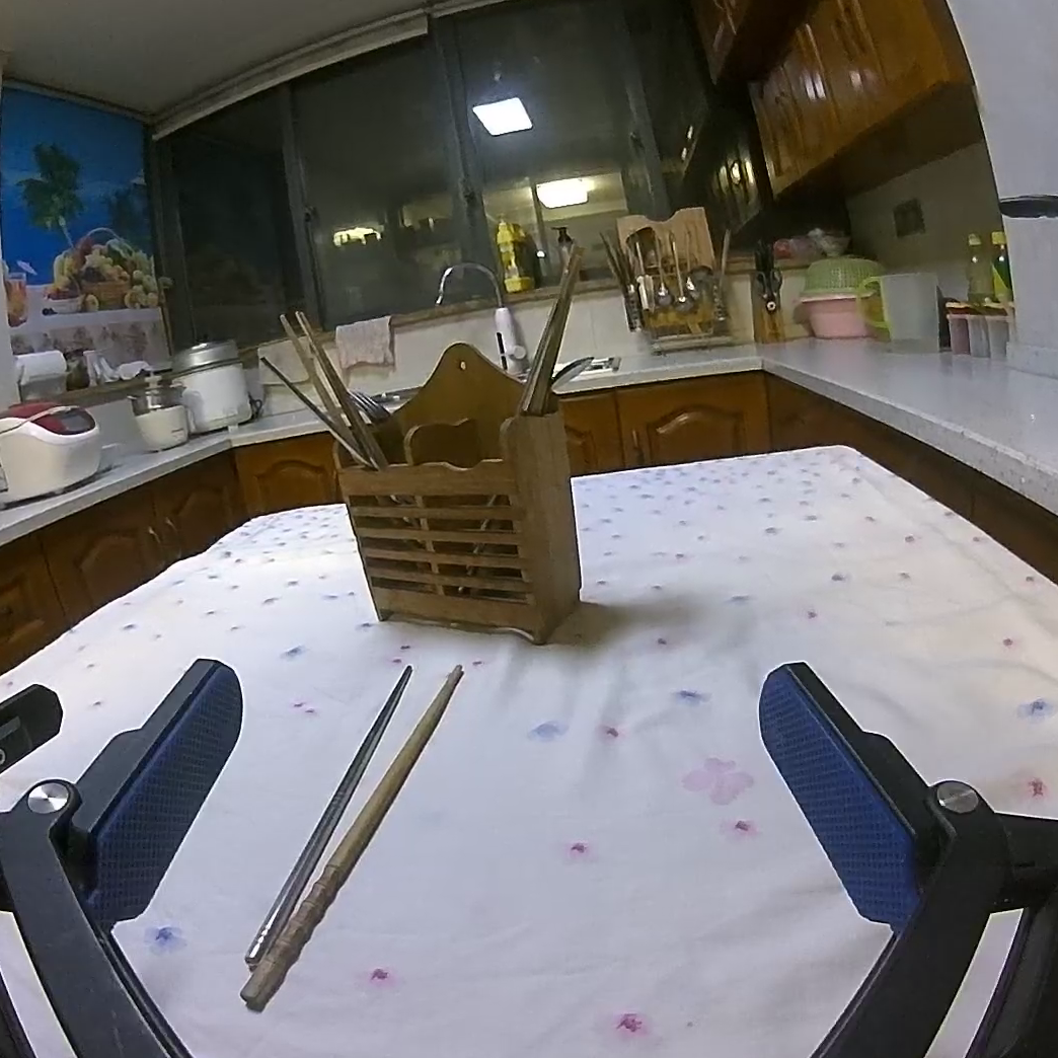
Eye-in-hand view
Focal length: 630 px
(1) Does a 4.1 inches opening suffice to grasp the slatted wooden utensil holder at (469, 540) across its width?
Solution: No
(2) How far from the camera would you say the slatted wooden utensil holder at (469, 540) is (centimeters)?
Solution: 38.0 centimeters.
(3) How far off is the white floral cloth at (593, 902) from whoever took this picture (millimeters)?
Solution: I'd estimate 176 millimeters.
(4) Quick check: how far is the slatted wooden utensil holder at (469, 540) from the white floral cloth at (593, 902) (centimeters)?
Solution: That's roughly 23.5 centimeters.
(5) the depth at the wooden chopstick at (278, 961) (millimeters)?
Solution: Its depth is about 161 millimeters.
